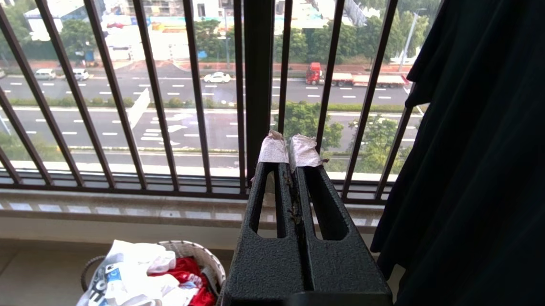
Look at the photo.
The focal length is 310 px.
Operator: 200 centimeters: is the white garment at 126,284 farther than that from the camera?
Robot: no
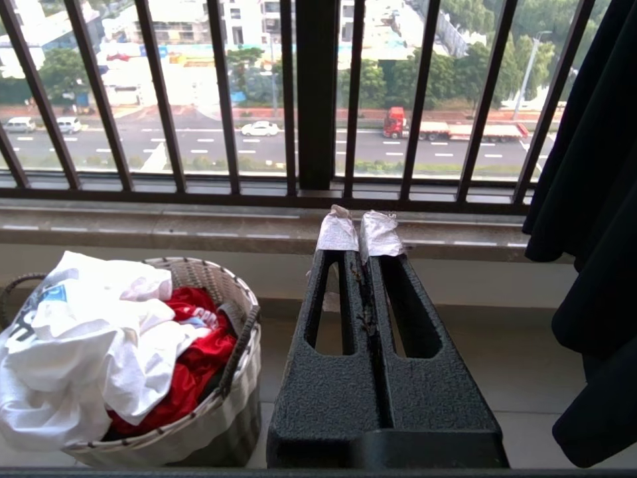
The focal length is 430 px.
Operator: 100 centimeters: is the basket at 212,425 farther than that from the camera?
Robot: no
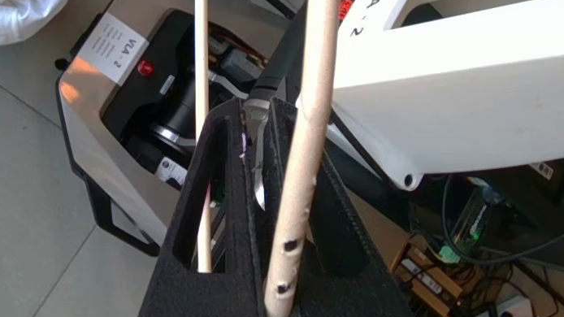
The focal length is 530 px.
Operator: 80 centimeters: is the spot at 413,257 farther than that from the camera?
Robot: yes
